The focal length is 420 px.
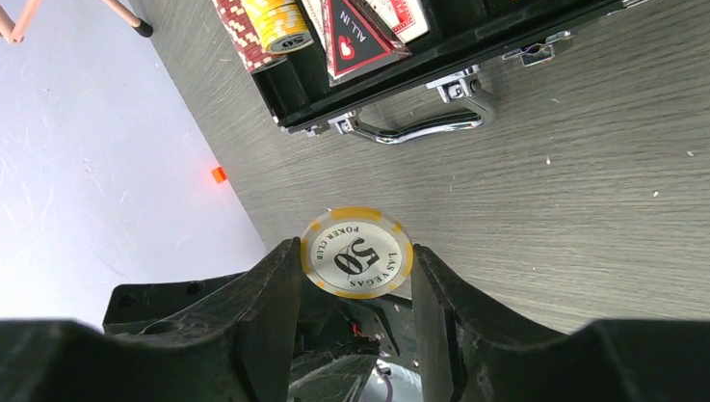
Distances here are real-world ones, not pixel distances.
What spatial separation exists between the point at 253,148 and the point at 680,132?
18.13 inches

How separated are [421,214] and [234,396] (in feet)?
0.848

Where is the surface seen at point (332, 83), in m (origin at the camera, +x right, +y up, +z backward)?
(-0.014, 0.074, -0.263)

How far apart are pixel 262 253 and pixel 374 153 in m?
0.534

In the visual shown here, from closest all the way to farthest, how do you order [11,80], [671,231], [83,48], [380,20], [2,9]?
[671,231] → [380,20] → [2,9] → [11,80] → [83,48]

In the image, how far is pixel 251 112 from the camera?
0.481m

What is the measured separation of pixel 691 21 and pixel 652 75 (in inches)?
0.84

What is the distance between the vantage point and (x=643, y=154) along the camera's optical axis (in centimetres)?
17.3

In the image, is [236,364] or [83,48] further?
[83,48]

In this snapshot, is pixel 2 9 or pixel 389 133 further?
pixel 2 9

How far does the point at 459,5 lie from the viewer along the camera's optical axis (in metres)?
0.185

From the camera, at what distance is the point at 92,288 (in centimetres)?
66.0

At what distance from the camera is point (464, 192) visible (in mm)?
270

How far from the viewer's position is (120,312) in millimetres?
187

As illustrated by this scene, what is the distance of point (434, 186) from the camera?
29.2 cm

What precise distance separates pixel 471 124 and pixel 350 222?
120 mm

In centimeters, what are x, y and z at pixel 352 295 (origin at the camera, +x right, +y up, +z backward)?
(-0.1, -3.5, -15.3)

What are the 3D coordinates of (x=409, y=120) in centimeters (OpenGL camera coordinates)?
(3.7, 5.4, -27.7)

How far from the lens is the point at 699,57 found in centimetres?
14.2

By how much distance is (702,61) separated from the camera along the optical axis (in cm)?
14.2

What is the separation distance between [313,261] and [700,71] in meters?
0.153

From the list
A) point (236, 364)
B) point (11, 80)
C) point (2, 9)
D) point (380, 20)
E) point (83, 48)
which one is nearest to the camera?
point (236, 364)
